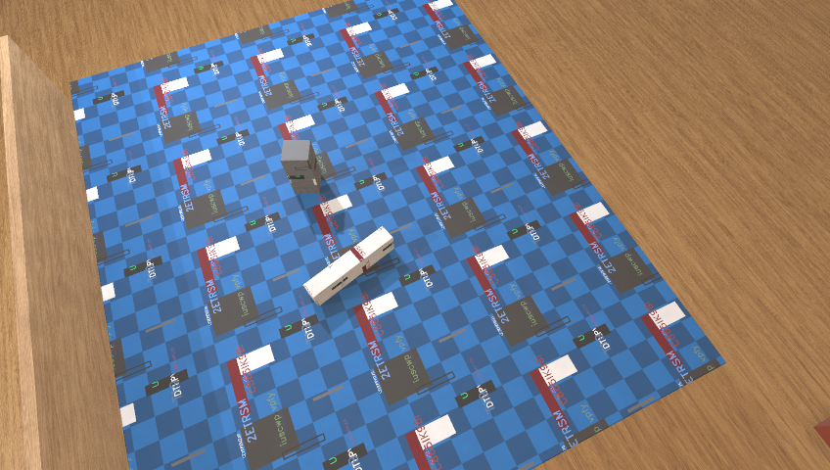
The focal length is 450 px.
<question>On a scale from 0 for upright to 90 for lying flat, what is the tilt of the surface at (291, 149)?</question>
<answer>approximately 90°</answer>
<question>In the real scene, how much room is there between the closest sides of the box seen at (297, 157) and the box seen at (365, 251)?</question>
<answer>approximately 17.9 cm</answer>
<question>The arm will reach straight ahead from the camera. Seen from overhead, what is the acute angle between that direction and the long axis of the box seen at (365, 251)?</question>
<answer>approximately 49°</answer>
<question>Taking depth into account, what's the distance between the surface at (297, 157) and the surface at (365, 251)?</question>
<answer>approximately 23.4 cm</answer>
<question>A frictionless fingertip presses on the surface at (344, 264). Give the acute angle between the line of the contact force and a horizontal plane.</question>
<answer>approximately 90°</answer>
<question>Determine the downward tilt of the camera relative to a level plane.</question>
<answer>approximately 63°</answer>
